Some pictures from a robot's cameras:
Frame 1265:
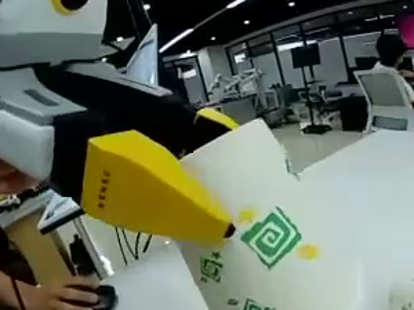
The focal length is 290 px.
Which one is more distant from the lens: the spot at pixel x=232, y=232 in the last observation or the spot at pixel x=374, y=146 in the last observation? The spot at pixel x=374, y=146 in the last observation
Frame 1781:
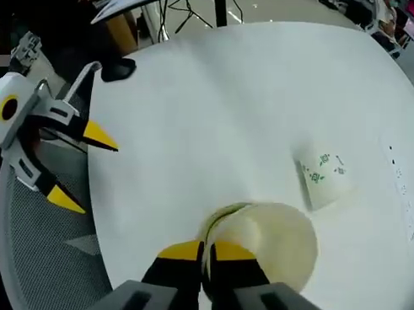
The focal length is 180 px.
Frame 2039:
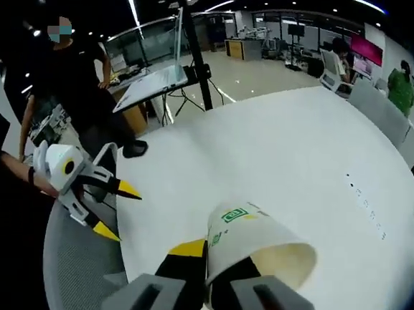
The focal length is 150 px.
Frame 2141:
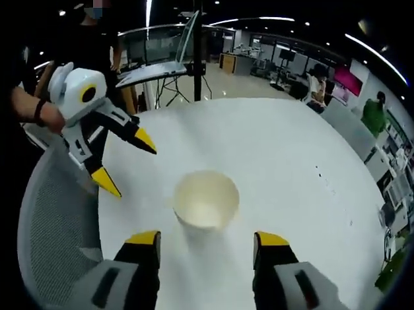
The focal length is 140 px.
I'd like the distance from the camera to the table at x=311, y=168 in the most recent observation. About 34.8 centimeters
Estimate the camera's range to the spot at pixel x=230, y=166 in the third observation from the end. About 25.7 centimeters
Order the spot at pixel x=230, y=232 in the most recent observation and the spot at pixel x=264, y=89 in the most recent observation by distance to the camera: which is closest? The spot at pixel x=230, y=232 in the most recent observation
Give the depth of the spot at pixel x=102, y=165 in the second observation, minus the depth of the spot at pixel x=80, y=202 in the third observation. 9.6 centimeters
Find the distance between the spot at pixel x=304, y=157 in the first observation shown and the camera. About 315.3 centimeters
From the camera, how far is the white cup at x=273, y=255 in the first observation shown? About 8.8 centimeters
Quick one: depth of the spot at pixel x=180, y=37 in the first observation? About 525.4 centimeters
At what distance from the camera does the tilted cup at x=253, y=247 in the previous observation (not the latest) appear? About 5.6 centimeters
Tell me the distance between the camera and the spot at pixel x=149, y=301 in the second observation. About 4.3 centimeters
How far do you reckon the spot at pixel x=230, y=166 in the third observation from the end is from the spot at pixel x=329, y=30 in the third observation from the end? About 63.9 centimeters
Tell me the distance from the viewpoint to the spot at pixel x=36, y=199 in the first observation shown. About 152.9 centimeters
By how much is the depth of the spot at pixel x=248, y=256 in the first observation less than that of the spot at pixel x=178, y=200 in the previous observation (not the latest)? 23.7 centimeters
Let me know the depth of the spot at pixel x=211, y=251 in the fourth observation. About 19.3 centimeters
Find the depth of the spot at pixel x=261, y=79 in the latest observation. About 400.9 centimeters
